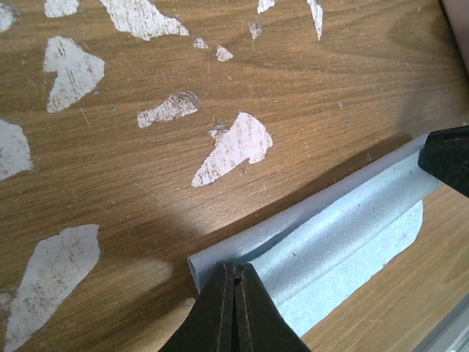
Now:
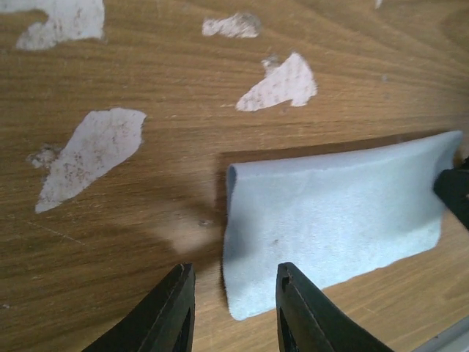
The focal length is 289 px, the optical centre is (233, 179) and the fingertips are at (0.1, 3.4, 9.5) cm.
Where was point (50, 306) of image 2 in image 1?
out of view
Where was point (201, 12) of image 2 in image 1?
[132, 107]
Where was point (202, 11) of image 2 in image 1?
[133, 106]
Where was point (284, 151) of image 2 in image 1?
[252, 209]
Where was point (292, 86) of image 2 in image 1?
[245, 145]
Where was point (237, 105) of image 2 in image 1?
[192, 184]
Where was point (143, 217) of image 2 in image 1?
[120, 319]
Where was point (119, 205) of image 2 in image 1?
[92, 317]
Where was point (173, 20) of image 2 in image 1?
[104, 125]
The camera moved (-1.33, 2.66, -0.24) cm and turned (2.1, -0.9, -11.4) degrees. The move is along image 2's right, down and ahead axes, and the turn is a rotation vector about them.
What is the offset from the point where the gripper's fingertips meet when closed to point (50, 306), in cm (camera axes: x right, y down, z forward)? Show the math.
In image 1: out of view, so can't triangulate
Depth ≈ 8.2 cm
Right of the camera = (x - centre x) · depth / focal length = (50 - 233) · 8.2 / 289 = -5.2 cm
Down from the camera = (y - centre y) · depth / focal length = (306 - 179) · 8.2 / 289 = 3.6 cm
Offset = (right, down, depth) - fingertips = (-5.2, 3.6, 8.2) - (0.1, 3.4, 9.5) = (-5.3, 0.2, -1.3) cm
Would the fingertips close on that exact spot? no
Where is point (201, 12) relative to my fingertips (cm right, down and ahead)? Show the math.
In image 1: (132, 107)
Lens distortion: small
Corrected for the turn = (132, 107) rotated by (-2.1, 0.9, 11.4) degrees = (153, 101)
Shift in y = 101 - 12 = 89 px
Pixels from centre = 101 - 179 = -78 px
Depth = (focal length · move down - pixels from centre · move ahead) / shift = (289 · 2.66 - (-78) · (-0.24)) / 89 = (768.74 - 18.72) / 89 = 750.02 / 89 = 8.4 cm
Right of the camera = (x - centre x) · depth / focal length = (201 - 233) · 8.4 / 289 = -0.9 cm
Down from the camera = (y - centre y) · depth / focal length = (12 - 179) · 8.4 / 289 = -4.9 cm
Offset = (right, down, depth) - fingertips = (-0.9, -4.9, 8.4) - (0.1, 3.4, 9.5) = (-1.0, -8.3, -1.1) cm
Would the fingertips close on that exact spot? no
